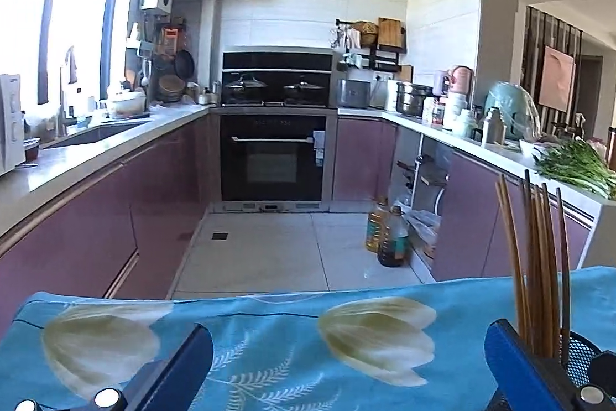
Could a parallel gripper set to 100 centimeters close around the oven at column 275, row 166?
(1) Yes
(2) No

1

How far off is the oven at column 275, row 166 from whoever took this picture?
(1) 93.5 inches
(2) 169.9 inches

1

